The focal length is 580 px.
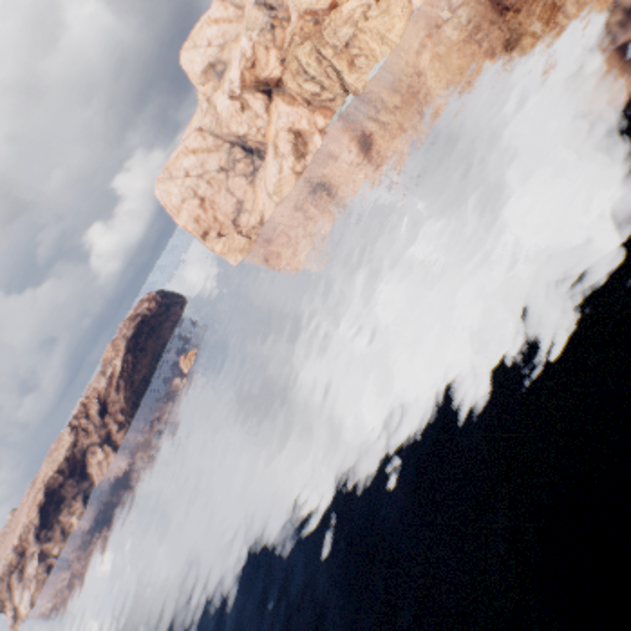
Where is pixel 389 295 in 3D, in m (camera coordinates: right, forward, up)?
(8.13, 62.48, 2.45)

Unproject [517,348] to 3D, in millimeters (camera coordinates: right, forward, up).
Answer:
(14234, 40811, -2048)

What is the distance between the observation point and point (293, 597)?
53577 millimetres

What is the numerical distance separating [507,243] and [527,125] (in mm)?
13602

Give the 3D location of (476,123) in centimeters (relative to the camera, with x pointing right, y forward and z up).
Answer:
(1824, 6182, 2162)

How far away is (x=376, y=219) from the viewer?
249ft

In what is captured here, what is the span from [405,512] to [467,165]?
34820 millimetres

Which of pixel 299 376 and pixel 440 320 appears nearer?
pixel 440 320

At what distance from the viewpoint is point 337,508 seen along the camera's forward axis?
175ft

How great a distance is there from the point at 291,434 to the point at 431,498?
2852cm

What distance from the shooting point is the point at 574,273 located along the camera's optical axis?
38.7 meters

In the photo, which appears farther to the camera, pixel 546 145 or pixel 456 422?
pixel 546 145

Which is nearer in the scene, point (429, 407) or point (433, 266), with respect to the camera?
point (429, 407)

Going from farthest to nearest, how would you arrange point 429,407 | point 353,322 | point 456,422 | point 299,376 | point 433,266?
point 299,376 > point 353,322 > point 433,266 > point 429,407 > point 456,422

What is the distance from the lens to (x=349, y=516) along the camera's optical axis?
51091mm

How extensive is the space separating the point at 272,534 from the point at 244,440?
69.6 feet

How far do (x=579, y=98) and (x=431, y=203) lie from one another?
20278mm

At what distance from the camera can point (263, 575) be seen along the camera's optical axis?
60.3m

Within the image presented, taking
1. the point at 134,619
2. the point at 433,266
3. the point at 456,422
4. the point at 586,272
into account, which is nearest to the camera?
the point at 586,272

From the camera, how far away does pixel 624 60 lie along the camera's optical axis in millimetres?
42996

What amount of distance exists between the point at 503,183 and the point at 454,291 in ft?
36.6

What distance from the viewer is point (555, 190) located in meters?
44.1

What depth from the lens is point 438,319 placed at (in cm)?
5170
